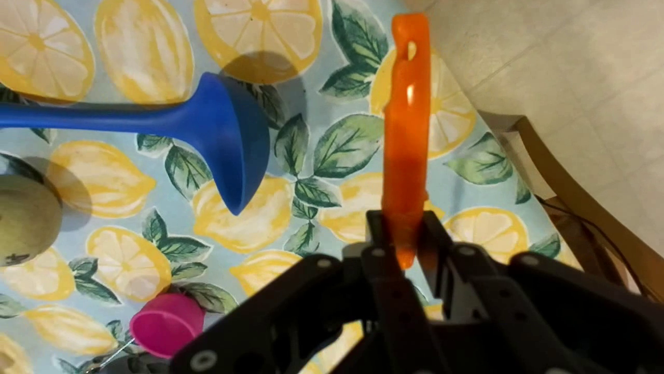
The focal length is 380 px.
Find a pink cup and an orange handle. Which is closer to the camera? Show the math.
Pink cup: pixel (180, 315), depth ≈ 31.8 cm
Orange handle: pixel (406, 110), depth ≈ 14.2 cm
Depths: 14.2 < 31.8
Answer: orange handle
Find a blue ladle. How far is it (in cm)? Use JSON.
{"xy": [218, 121], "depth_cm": 24.5}
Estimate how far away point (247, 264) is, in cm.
32.0
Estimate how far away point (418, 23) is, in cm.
13.6
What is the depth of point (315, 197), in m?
0.284
